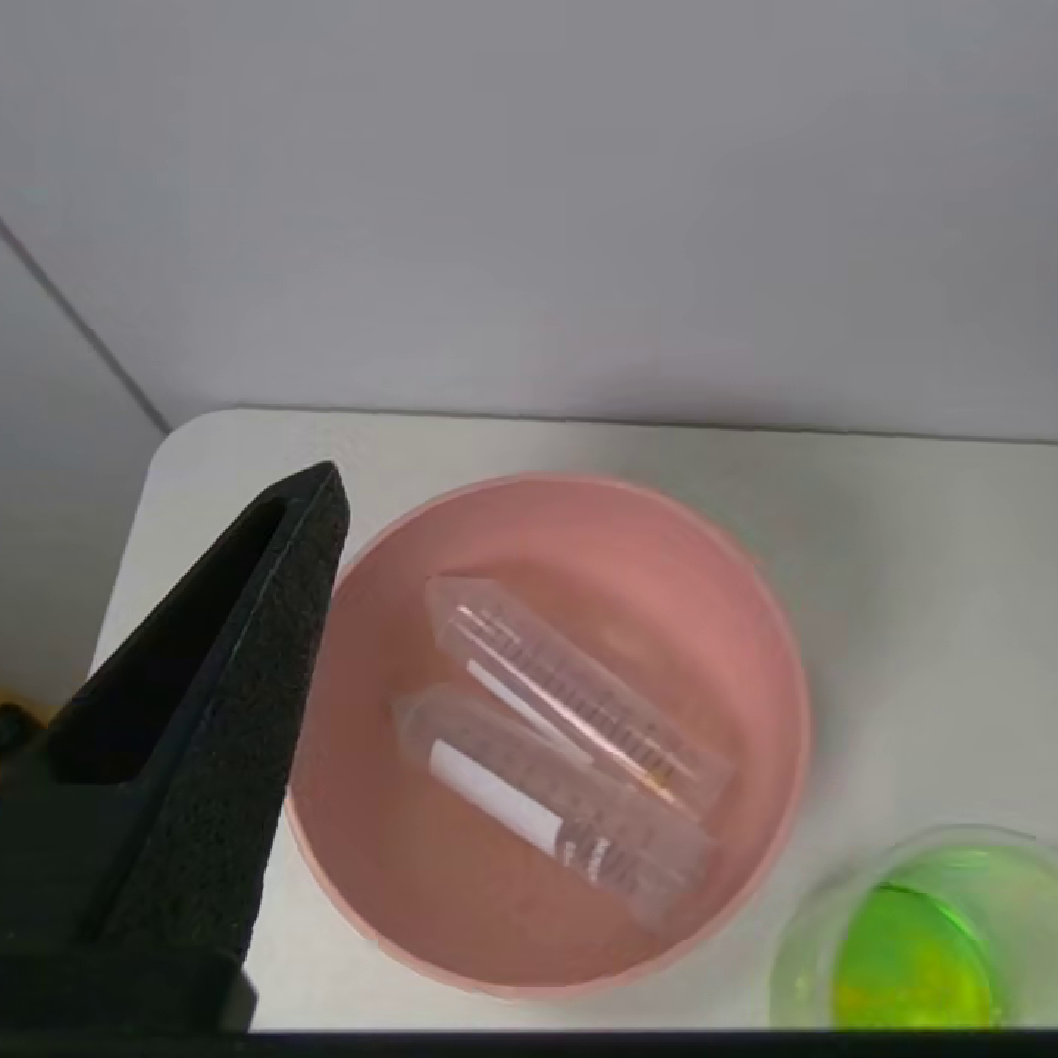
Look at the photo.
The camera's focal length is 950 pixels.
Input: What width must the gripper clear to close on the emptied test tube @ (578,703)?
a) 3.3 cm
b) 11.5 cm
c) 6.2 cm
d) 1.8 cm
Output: a
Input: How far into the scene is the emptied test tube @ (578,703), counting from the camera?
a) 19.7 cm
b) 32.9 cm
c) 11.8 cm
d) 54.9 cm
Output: b
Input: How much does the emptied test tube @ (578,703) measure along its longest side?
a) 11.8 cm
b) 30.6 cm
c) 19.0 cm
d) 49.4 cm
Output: a
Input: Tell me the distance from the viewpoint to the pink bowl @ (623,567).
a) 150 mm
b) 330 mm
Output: b
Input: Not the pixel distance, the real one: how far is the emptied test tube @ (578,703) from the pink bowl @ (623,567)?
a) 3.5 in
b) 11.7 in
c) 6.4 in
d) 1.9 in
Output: d
